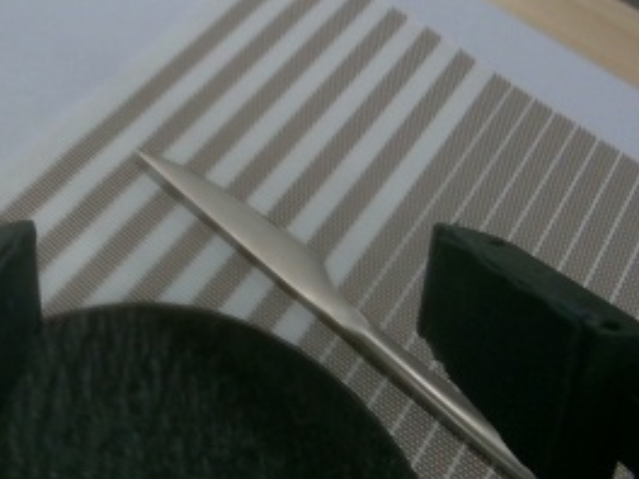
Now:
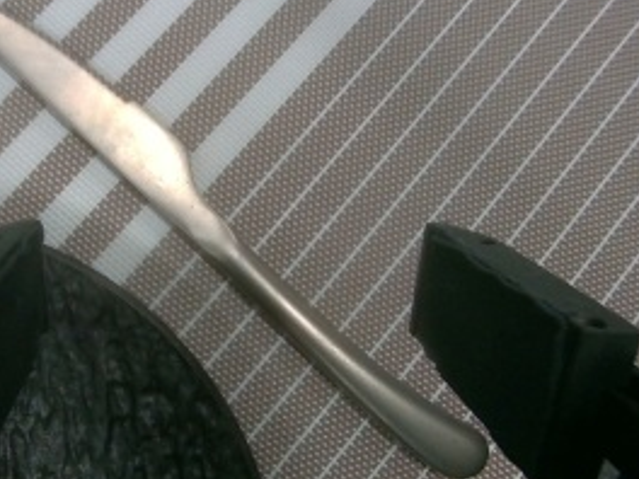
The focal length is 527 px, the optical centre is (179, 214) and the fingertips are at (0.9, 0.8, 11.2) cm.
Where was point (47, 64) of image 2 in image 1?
[217, 201]
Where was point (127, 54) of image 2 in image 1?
[270, 197]
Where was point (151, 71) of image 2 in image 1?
[287, 208]
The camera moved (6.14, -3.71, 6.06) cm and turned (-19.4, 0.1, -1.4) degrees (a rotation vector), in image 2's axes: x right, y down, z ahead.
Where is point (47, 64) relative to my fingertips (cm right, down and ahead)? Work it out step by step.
In image 1: (217, 201)
Lens distortion: small
Corrected for the turn = (217, 201) rotated by (19.4, -0.1, 1.4) degrees = (221, 15)
Parallax in x = 221 − 47 = 174 px
Pixels from centre = 221 − 179 = 42 px
Depth = (focal length × move right − pixels from centre × move ahead) ÷ parallax = (527 × 6.14 − 42 × 6.06) ÷ 174 = (3235.78 − 254.52) ÷ 174 = 2981.26 ÷ 174 = 17.1 cm
Right of the camera = (x − centre x) × depth ÷ focal length = (47 − 179) × 17.1 ÷ 527 = -4.3 cm
Down from the camera = (y − centre y) × depth ÷ focal length = (64 − 214) × 17.1 ÷ 527 = -4.9 cm
From the fingertips = (right, down, depth) − fingertips = (-4.3, -4.9, 17.1) − (0.9, 0.8, 11.2) = (-5.2, -5.7, 5.9) cm
Between the fingers? no
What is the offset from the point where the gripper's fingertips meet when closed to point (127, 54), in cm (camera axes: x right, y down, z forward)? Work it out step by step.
In image 1: (270, 197)
Lens distortion: small
Corrected for the turn = (270, 197) rotated by (19.4, -0.1, 1.4) degrees = (278, 12)
Parallax in x = 278 − 127 = 151 px
Pixels from centre = 278 − 179 = 99 px
Depth = (focal length × move right − pixels from centre × move ahead) ÷ parallax = (527 × 6.14 − 99 × 6.06) ÷ 151 = (3235.78 − 599.94) ÷ 151 = 2635.84 ÷ 151 = 17.5 cm
Right of the camera = (x − centre x) × depth ÷ focal length = (127 − 179) × 17.5 ÷ 527 = -1.7 cm
Down from the camera = (y − centre y) × depth ÷ focal length = (54 − 214) × 17.5 ÷ 527 = -5.3 cm
From the fingertips = (right, down, depth) − fingertips = (-1.7, -5.3, 17.5) − (0.9, 0.8, 11.2) = (-2.6, -6.1, 6.3) cm
Between the fingers? no
